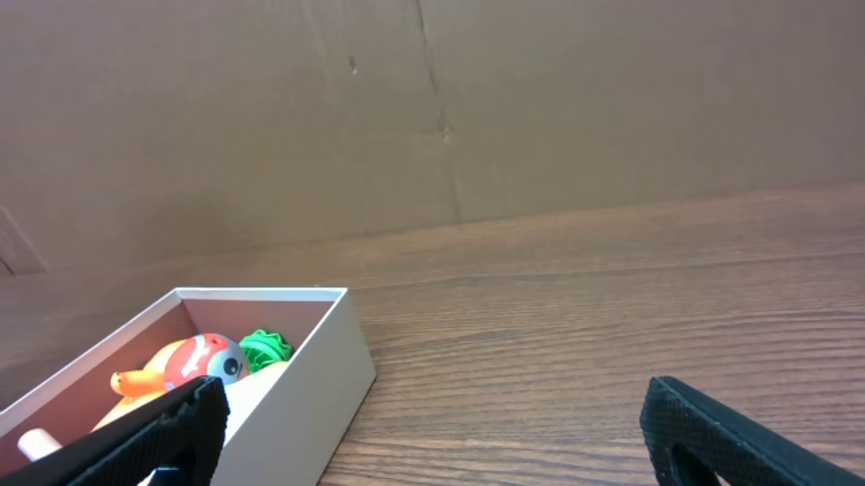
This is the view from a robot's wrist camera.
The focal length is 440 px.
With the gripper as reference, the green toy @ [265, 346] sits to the left.
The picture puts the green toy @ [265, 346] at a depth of three hundred seventy-two millimetres.
